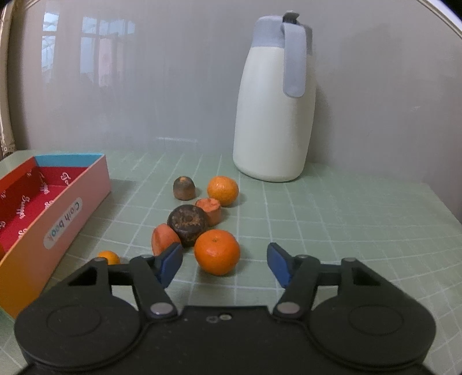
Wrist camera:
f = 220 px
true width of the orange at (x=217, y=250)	3.7cm.
